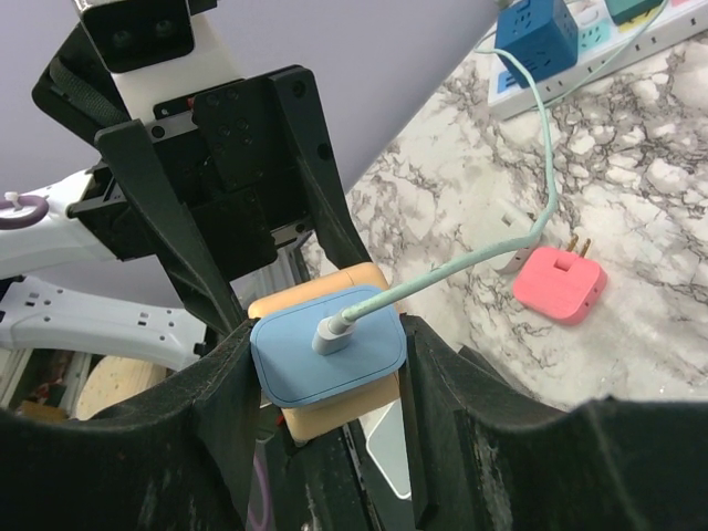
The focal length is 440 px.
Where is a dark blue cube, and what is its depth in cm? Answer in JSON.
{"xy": [537, 30], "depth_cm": 40.3}
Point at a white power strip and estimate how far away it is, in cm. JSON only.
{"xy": [684, 17], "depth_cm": 37.2}
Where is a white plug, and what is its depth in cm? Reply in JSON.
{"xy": [505, 221], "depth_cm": 41.3}
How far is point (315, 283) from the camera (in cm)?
17.4
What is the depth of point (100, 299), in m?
0.467
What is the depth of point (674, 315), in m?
0.300
